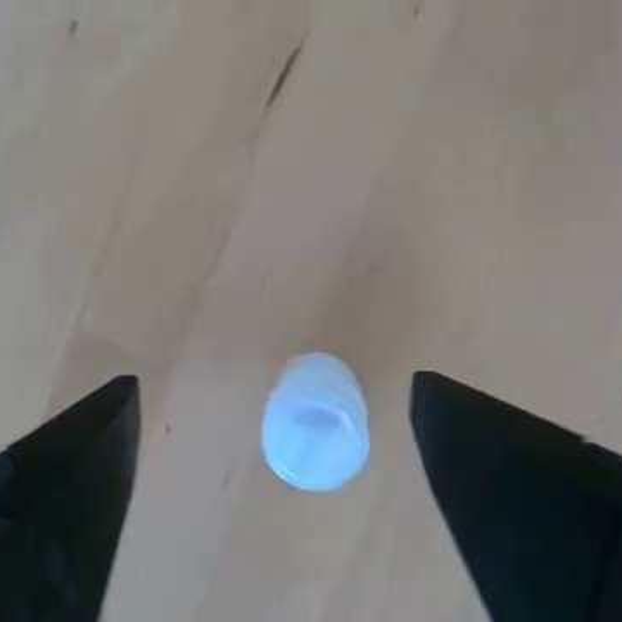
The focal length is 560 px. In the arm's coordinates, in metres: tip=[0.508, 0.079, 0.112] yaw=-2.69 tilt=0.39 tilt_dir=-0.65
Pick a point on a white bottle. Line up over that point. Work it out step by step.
White bottle: pixel (317, 420)
Where the gripper would land: (309, 347)
Error right in the picture ≈ 0.005 m
Error up in the picture ≈ -0.016 m
Picture right, in the arm's axes = (cos(yaw), sin(yaw)) = (cos(-2.69), sin(-2.69)) = (-0.900, -0.436)
Picture up, in the arm's axes = (-sin(yaw), cos(yaw)) = (0.436, -0.900)
Move = error right * picture right + error up * picture up = 0.005 * (-0.900, -0.436) + (-0.016) * (0.436, -0.900) = (-0.011, 0.012) m
Target = tip + move = (0.508, 0.079) + (-0.011, 0.012) = (0.497, 0.091) m
Length of the move = sqrt((-0.011)^2 + 0.012^2) = 0.016 m
Lined up already (within 0.02 m)? 0.016 < 0.02, so yes
